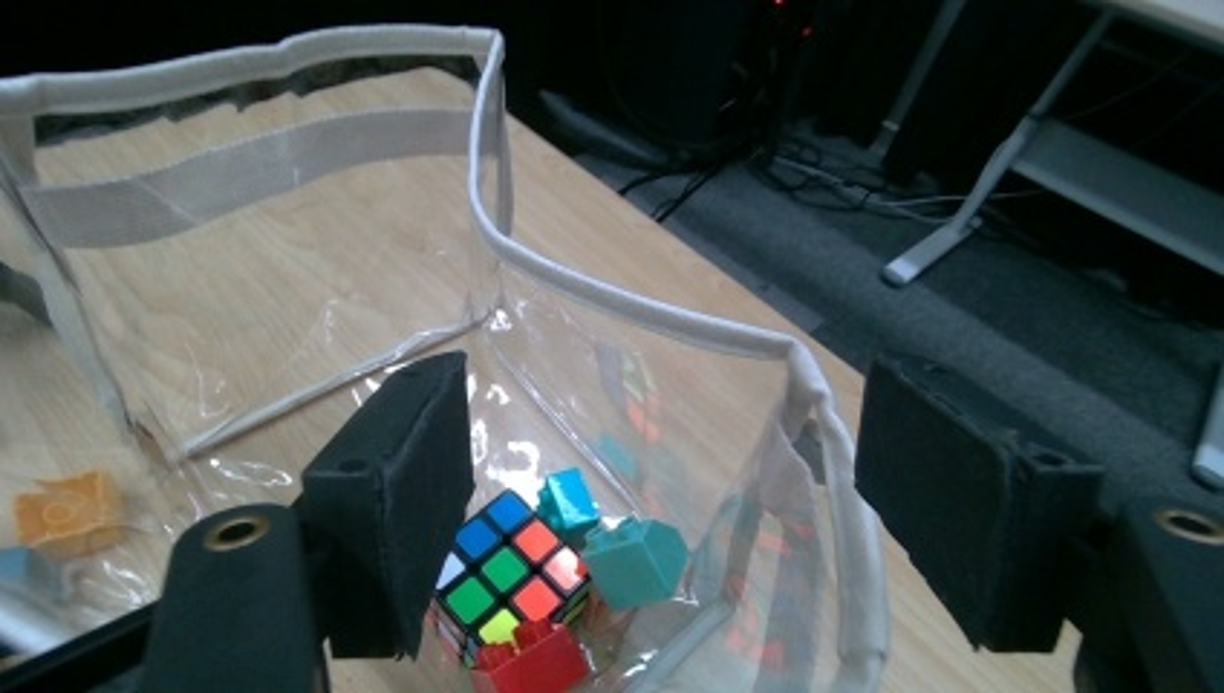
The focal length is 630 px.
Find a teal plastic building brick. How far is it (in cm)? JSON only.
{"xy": [636, 555], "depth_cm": 25.9}
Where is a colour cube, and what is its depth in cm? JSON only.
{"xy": [512, 581], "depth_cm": 25.8}
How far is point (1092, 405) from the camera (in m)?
1.41
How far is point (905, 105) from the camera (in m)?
1.89
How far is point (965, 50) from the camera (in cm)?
163.5
